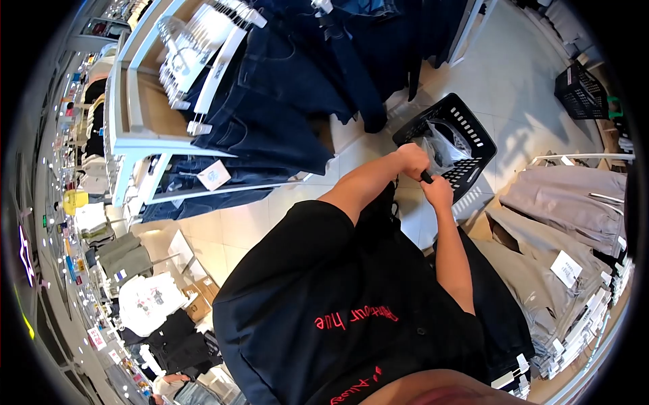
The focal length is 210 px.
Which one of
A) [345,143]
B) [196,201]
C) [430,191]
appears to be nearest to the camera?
[430,191]

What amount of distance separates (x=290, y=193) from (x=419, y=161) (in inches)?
45.28

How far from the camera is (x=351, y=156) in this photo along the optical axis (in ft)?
4.702

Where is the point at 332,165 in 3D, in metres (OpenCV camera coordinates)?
(0.064, -0.331, 1.452)

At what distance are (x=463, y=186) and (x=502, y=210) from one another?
55.6cm

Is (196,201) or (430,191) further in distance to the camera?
(196,201)

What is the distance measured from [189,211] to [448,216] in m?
0.881

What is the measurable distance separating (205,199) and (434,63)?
5.372 ft

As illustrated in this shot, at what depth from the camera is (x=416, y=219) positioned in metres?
1.361

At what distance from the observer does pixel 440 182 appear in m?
0.515

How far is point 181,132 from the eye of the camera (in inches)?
15.56

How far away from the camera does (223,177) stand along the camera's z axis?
0.660 meters

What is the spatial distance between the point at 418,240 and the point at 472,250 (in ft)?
1.810

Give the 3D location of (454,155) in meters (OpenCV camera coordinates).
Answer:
(0.669, -0.290, 0.885)

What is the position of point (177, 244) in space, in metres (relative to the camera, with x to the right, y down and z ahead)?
(-1.801, 0.399, 2.076)

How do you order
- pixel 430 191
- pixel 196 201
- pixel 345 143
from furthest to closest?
pixel 345 143, pixel 196 201, pixel 430 191

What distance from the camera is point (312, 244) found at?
24.1cm

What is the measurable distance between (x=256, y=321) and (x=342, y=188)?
26.5 cm

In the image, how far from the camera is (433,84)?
1.143m

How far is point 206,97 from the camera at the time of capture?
0.334 meters

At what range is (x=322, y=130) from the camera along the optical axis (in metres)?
1.339
